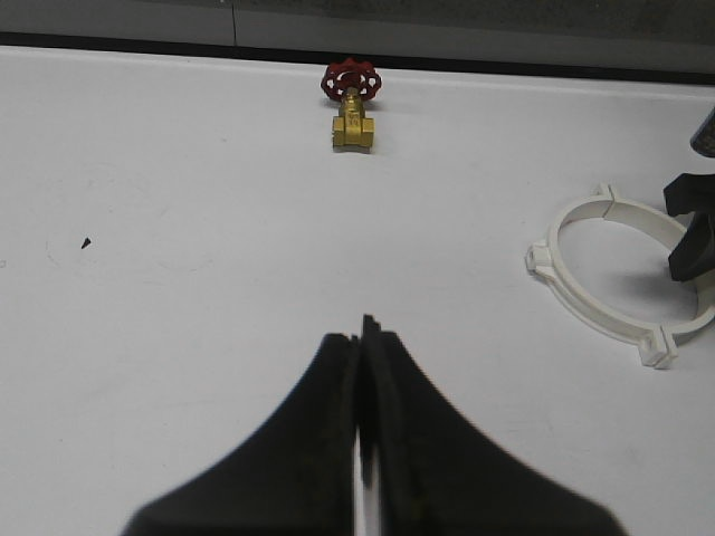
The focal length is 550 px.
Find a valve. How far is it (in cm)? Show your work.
Location: (351, 83)
Opposite edges: (348, 144), (351, 58)
Span in the image = √((351 - 348)² + (144 - 58)²) = 86 px
Actual span ≈ 7.5 cm
Depth = focal length × actual span / span in the image = 550 × 7.5 / 86 = 48.0 cm
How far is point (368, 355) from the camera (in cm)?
11.4
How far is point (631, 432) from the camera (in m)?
0.33
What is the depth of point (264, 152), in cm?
45.5
